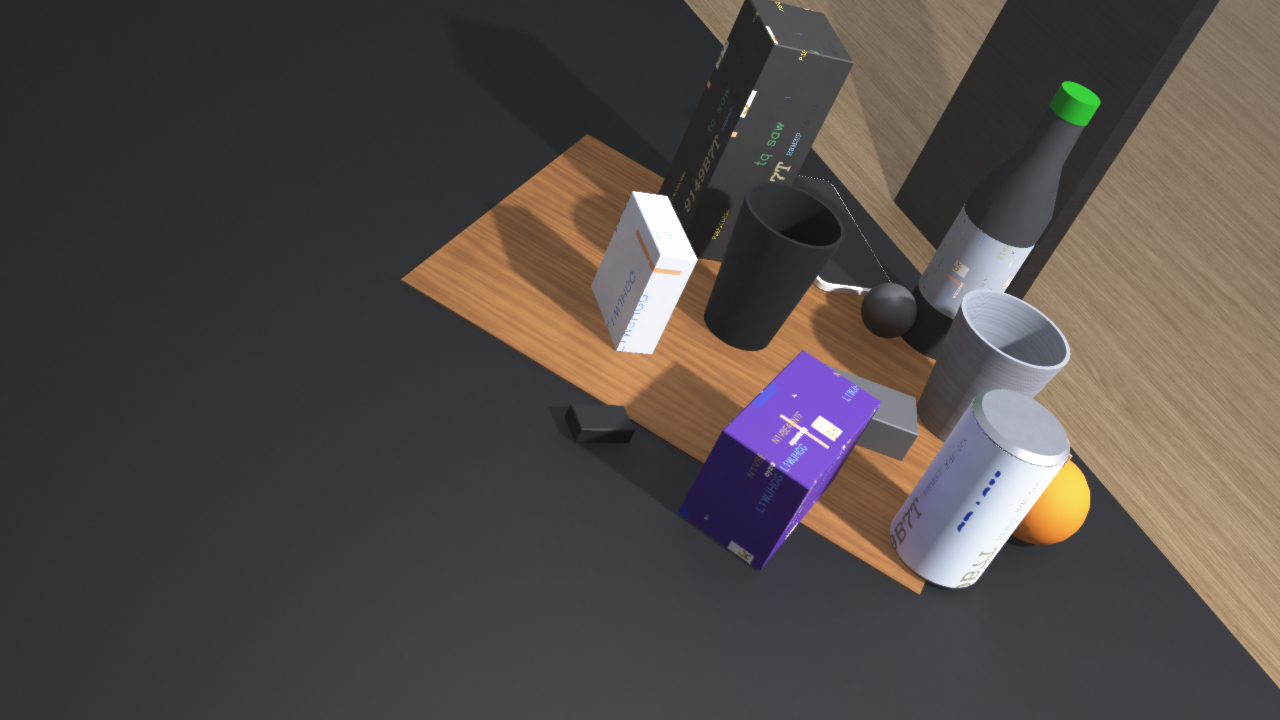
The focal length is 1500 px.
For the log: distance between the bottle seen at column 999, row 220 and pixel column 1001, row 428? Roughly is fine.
24 centimetres.
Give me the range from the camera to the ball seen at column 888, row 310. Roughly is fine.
113 centimetres.
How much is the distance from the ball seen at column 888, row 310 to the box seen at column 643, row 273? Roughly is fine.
23 centimetres.
